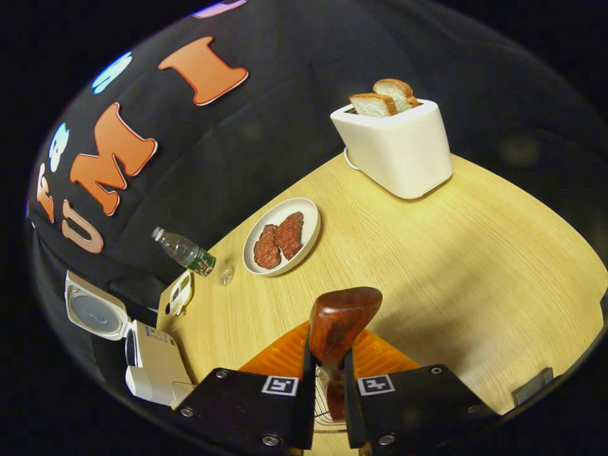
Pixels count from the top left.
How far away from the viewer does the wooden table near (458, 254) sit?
roughly 7.8 in

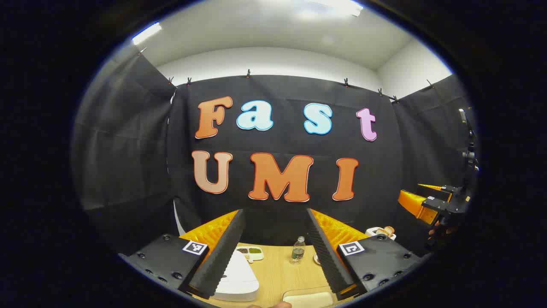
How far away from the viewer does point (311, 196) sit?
roughly 28.4 in

